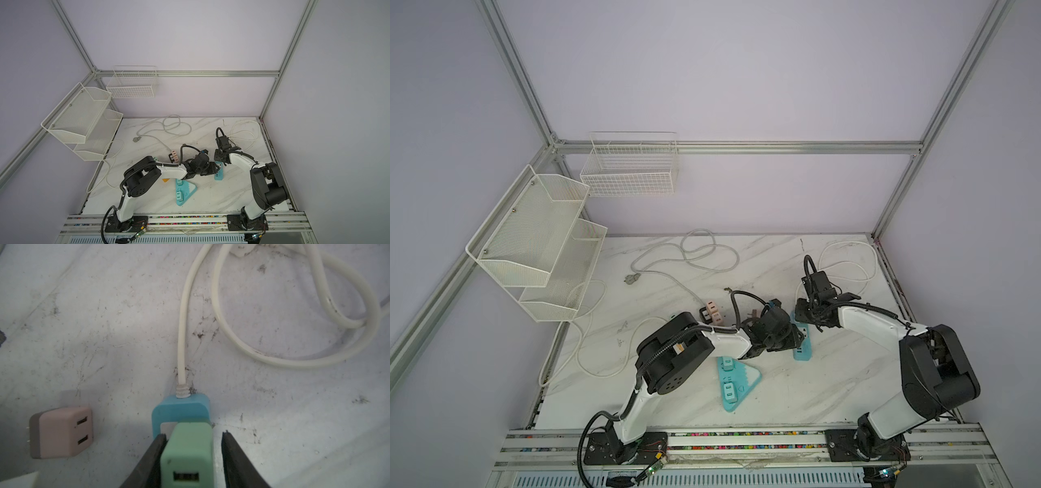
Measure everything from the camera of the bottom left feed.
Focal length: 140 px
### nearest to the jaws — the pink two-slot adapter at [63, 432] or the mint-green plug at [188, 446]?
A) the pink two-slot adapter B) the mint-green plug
B

